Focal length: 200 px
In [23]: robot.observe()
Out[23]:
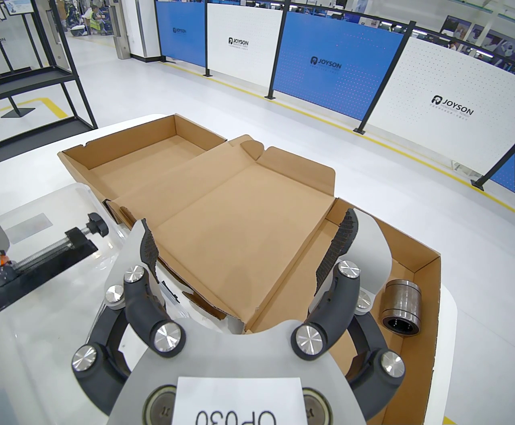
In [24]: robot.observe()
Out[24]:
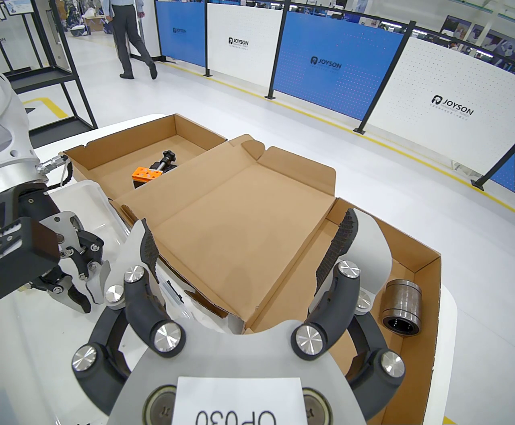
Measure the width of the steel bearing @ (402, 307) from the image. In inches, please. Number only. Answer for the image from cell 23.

2.2

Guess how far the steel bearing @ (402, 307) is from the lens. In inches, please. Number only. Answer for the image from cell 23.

10.7

